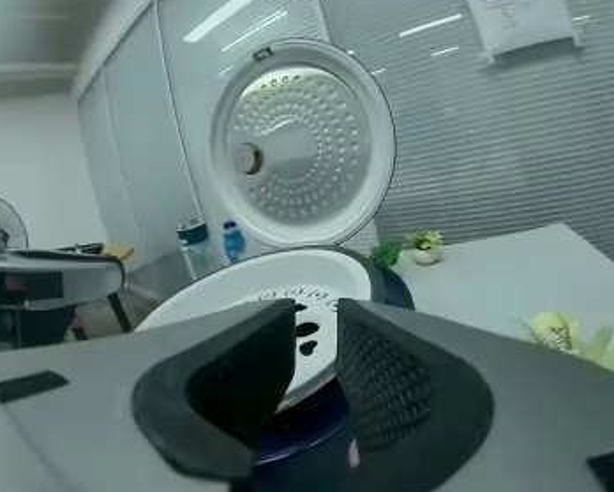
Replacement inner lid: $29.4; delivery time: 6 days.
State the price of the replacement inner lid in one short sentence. The replacement inner lid costs $29.4.
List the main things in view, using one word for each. Cooker, gripper, bottles, flowers, table, fan, blinds
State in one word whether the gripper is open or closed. Open
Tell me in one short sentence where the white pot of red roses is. The flowers in the white pot are yellowish, not red, and they sit on the table to the right of the cooker.
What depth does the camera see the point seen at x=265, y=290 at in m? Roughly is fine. 0.3m
